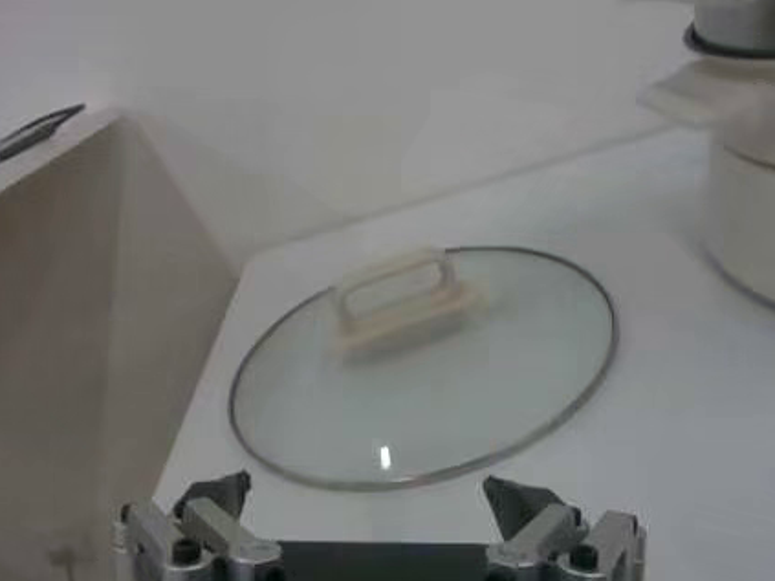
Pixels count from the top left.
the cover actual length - 27.3 cm.
